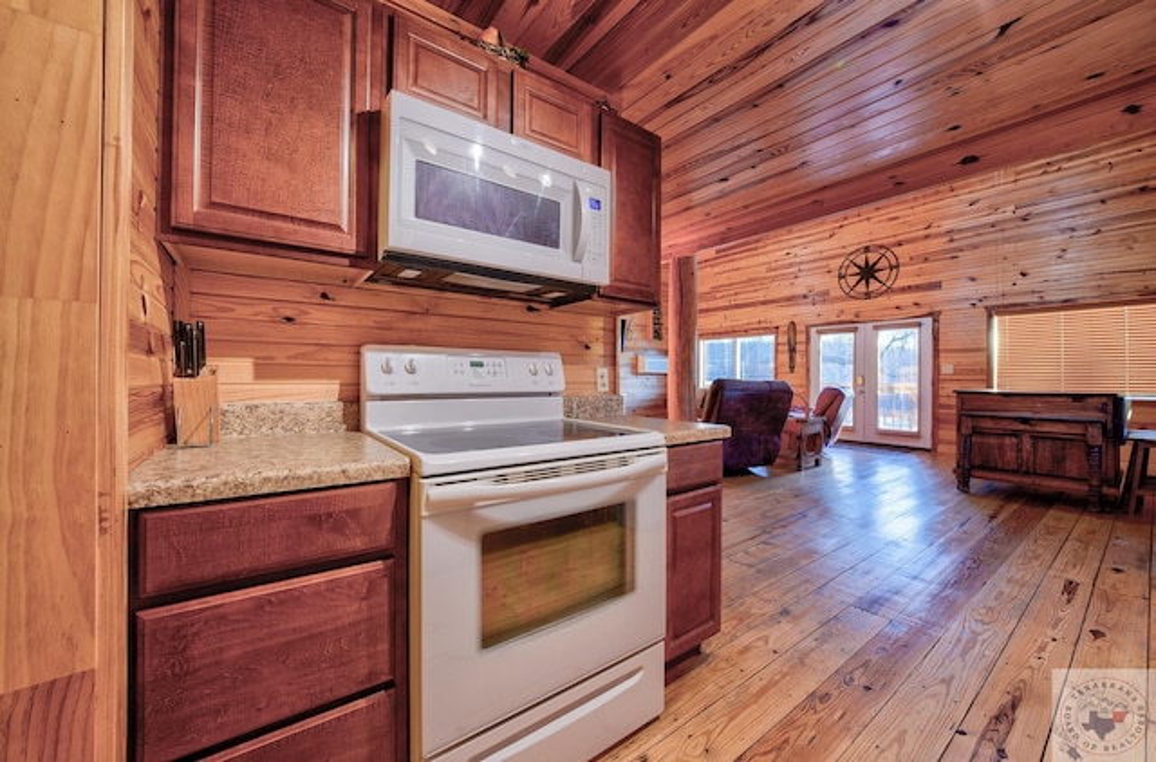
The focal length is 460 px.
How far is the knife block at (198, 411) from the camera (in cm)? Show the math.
Edges: (206, 367), (210, 445)
Real span ~ 20.2 cm
Span in pixels = sqrt((210 - 206)**2 + (445 - 367)**2) = 78 px
Distance = focal length * real span / span in pixels = 460 * 20.2 / 78 = 119.1 cm
